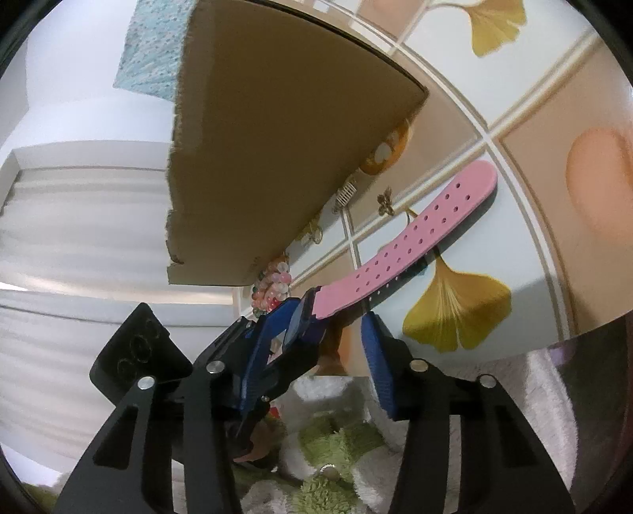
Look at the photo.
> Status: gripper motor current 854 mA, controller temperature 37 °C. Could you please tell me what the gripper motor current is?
The gripper motor current is 854 mA.
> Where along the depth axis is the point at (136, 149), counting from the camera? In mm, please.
1223
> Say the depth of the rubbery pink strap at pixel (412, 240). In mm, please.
94
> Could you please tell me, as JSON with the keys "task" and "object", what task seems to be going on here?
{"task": "grasping an item with the gripper", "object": "pink perforated strap"}
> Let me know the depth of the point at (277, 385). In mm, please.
121
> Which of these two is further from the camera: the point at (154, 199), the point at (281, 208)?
point at (154, 199)
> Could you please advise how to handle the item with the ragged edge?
Hold it gently by an intact side so that the ragged edge doesn't tear further.
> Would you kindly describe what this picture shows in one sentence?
A black gripper with blue fingertips is at a pink strap dotted with holes, above a tiled surface decorated with yellow leaves, with a piece of brown cardboard and white curtains nearby.
